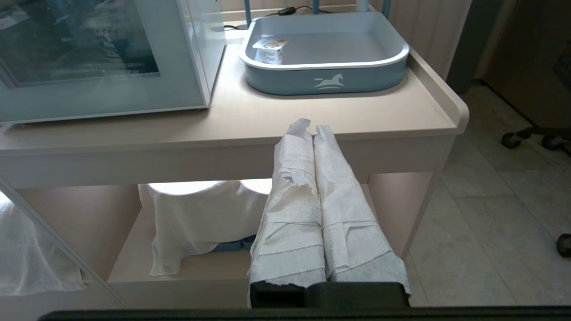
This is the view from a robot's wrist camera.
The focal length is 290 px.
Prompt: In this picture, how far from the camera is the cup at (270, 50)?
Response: 58.3 cm

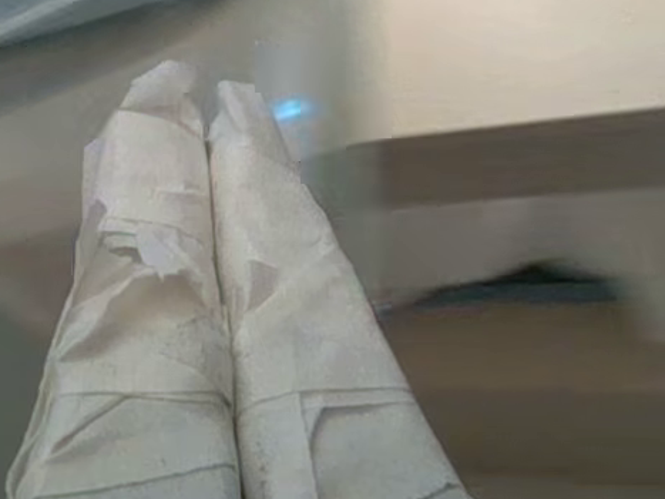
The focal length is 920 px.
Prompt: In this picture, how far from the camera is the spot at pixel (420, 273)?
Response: 88.6 cm

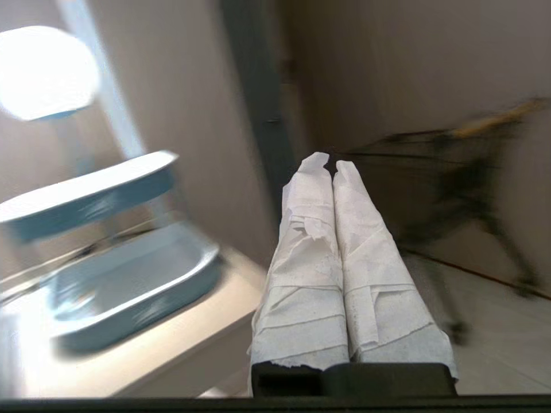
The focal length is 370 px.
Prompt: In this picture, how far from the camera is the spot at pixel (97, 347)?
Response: 67.7 cm

